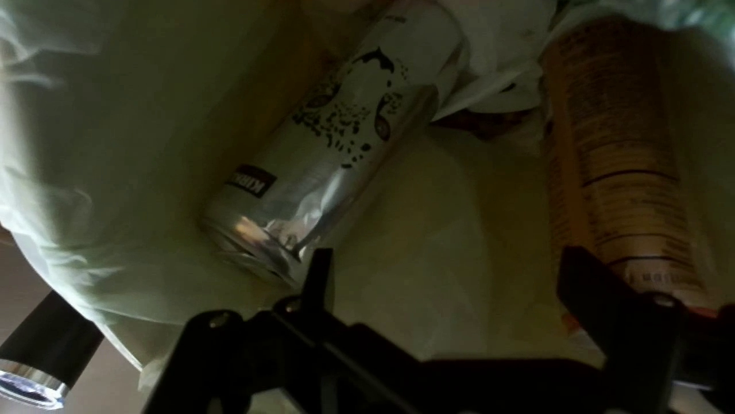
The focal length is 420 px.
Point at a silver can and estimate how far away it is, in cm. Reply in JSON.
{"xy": [287, 196], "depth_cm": 16.7}
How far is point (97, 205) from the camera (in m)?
0.13
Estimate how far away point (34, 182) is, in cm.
11.4
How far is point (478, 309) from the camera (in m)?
0.20
